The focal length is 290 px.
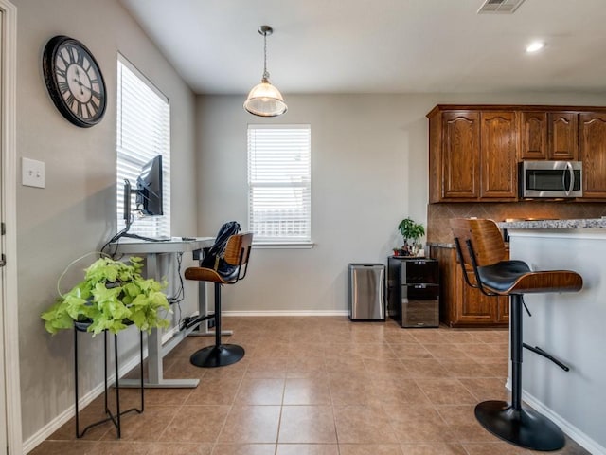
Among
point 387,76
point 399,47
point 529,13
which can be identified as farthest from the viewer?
point 387,76

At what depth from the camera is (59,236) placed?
164cm

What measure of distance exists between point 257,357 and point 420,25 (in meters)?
3.13

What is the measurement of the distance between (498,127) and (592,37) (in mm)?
1004

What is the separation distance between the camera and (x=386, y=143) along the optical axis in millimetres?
3783

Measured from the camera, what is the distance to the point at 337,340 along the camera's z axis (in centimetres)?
290

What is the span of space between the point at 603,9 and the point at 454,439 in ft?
10.7

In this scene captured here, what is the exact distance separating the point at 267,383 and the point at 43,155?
193 centimetres

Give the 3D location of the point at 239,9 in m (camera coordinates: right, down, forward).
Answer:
(-0.50, -1.69, 2.29)

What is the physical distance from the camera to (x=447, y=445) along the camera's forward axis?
149 centimetres

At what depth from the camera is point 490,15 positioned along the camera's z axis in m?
2.35

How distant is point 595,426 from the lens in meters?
1.41

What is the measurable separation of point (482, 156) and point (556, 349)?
94.8 inches

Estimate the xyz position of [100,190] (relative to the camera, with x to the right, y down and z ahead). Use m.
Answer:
(-1.36, -0.25, 1.99)

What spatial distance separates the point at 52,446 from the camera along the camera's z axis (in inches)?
58.7

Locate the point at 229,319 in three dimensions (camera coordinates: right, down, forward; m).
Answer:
(-0.89, 1.12, 3.58)

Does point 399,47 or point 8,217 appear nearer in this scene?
point 8,217

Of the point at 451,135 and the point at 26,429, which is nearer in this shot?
the point at 26,429

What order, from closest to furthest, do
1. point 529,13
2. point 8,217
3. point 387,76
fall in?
point 8,217, point 529,13, point 387,76

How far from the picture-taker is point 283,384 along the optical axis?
2.08 meters

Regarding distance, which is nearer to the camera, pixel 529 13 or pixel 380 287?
pixel 529 13

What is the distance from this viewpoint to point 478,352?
8.66 feet

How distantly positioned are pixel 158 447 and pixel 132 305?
727mm
